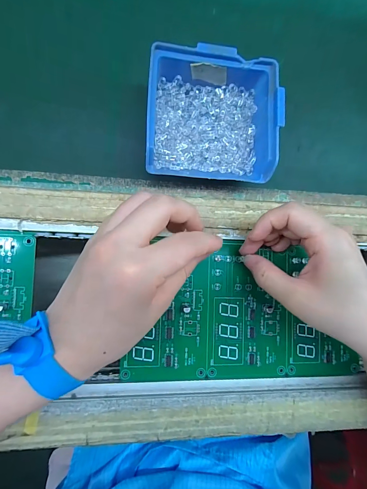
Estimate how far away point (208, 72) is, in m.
0.21
